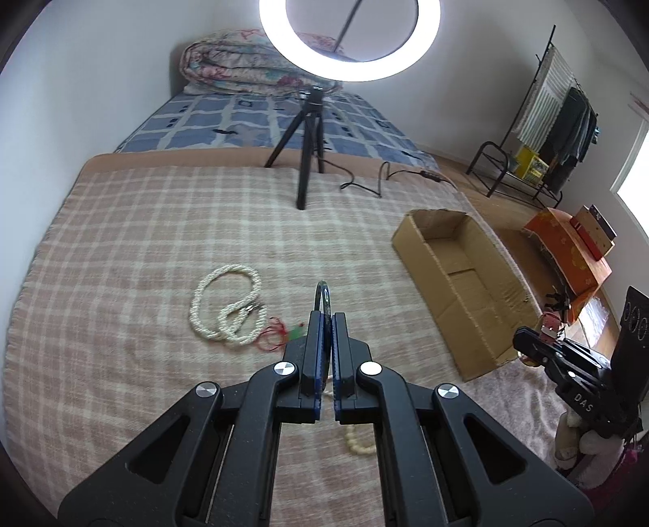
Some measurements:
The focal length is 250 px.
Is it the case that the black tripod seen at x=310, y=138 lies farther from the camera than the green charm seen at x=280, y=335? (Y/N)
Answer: Y.
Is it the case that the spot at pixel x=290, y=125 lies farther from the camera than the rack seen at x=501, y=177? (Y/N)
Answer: N.
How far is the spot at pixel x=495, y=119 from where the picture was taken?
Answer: I'd say 159.8 centimetres.
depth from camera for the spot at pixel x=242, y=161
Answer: Looks like 45.9 centimetres.
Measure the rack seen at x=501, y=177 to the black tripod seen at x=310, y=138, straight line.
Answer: Approximately 178.3 centimetres.
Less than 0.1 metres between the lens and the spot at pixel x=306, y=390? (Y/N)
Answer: Y.
